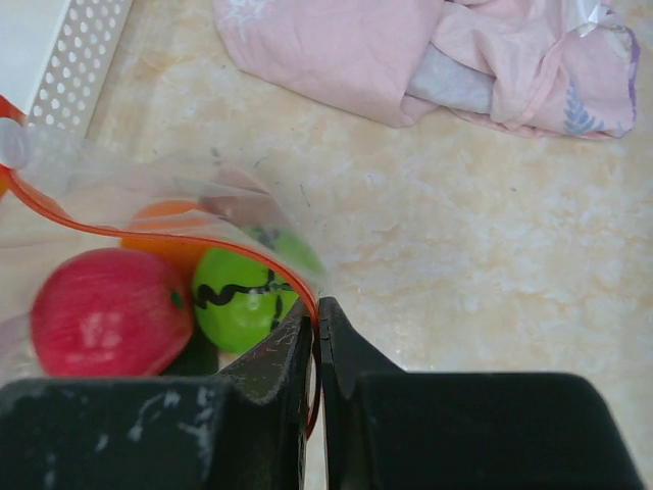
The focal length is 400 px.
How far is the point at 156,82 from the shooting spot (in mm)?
400

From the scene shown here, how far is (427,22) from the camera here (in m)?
0.34

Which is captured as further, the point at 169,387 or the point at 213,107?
the point at 213,107

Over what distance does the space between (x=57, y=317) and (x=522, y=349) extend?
35.9 centimetres

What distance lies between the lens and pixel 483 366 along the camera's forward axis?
0.36m

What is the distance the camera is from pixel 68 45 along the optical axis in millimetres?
331

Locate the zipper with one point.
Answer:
[61,210]

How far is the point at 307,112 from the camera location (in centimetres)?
39.6

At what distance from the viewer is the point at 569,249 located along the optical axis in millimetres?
378

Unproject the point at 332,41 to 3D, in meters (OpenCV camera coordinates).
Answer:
(0.005, -0.181, 0.347)

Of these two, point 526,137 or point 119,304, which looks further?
point 526,137

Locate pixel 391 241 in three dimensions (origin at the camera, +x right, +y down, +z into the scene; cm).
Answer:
(6.1, -0.7, 37.8)

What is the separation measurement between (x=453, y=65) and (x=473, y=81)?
0.076 ft

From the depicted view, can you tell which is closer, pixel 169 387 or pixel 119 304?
pixel 169 387

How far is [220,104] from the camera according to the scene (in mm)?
397

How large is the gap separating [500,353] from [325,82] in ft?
0.96

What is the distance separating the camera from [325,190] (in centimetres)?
38.5

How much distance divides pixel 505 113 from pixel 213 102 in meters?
0.28
